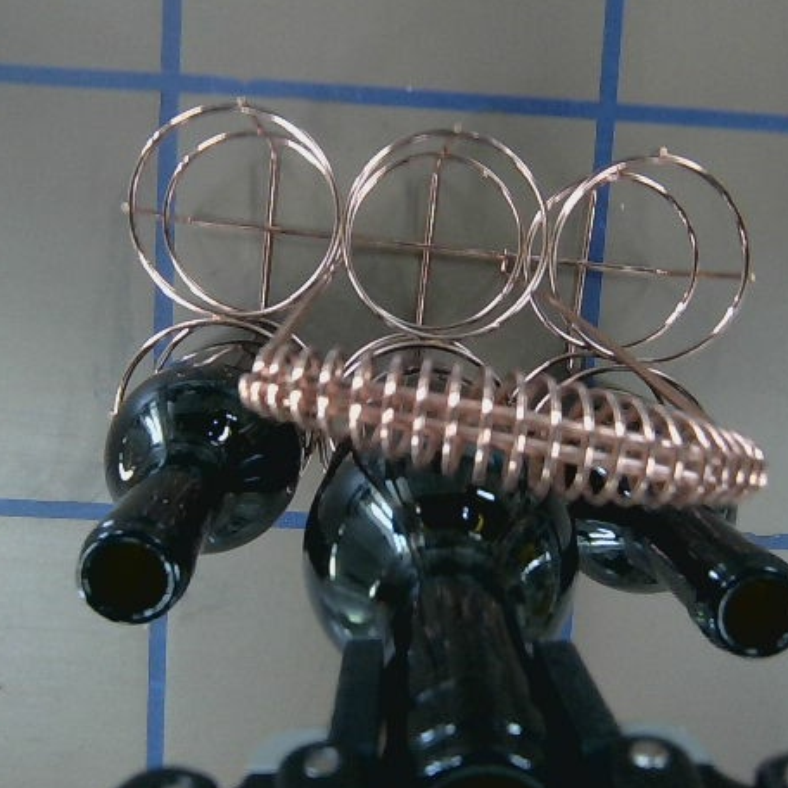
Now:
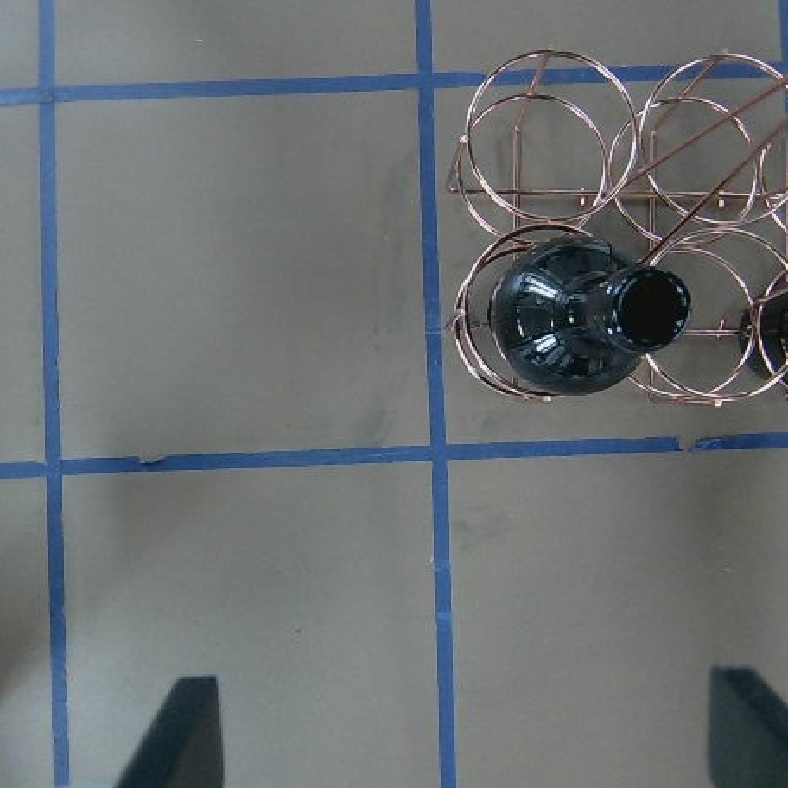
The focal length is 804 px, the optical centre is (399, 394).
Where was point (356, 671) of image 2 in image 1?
[60, 734]
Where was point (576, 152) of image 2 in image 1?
[342, 188]
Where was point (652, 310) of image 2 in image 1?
[132, 580]
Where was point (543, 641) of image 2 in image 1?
[262, 720]
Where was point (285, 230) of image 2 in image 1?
out of view
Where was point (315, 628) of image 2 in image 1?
[16, 688]
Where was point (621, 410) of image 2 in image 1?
hidden
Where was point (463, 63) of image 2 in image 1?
[219, 64]
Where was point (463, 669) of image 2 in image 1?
[175, 741]
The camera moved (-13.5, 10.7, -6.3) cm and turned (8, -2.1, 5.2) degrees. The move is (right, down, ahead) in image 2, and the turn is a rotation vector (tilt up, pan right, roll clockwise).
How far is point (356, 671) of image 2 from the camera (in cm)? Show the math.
In image 1: (60, 734)
Lens distortion: small
With the camera's turn undone = (60, 734) rotated by (-8, 2.1, -5.2) degrees = (109, 900)
Shift in x = 109 − 356 = -247 px
Pixels from centre = 109 − 399 = -290 px
Depth = (focal length × move right − pixels from centre × move ahead) ÷ shift = (804 × (-13.5) − (-290) × (-6.3)) ÷ (-247) = (-10854 − 1827) ÷ (-247) = -12681 ÷ (-247) = 51.3 cm
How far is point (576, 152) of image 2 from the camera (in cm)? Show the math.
In image 1: (342, 188)
Lens distortion: small
With the camera's turn undone = (342, 188) rotated by (-8, 2.1, -5.2) degrees = (360, 309)
Shift in x = 360 − 576 = -216 px
Pixels from centre = 360 − 399 = -39 px
Depth = (focal length × move right − pixels from centre × move ahead) ÷ shift = (804 × (-13.5) − (-39) × (-6.3)) ÷ (-216) = (-10854 − 245.7) ÷ (-216) = -11099.7 ÷ (-216) = 51.4 cm
